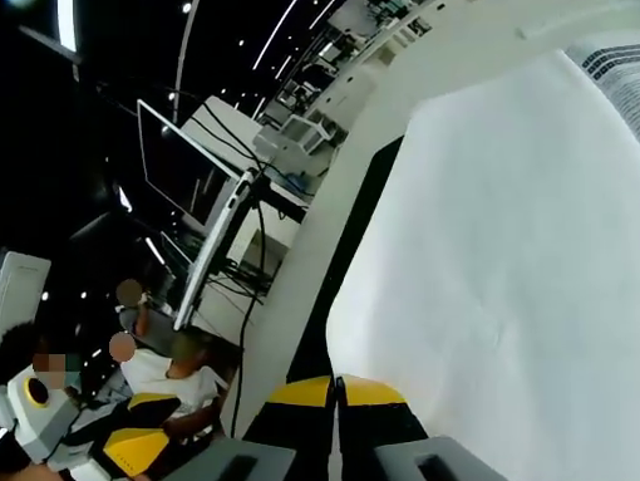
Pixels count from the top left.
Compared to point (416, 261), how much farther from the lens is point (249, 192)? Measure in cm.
23.7
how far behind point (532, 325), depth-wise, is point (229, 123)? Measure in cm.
390.1
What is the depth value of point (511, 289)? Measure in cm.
9.8
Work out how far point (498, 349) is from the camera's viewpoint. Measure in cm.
8.6
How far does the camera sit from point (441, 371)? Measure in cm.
11.2
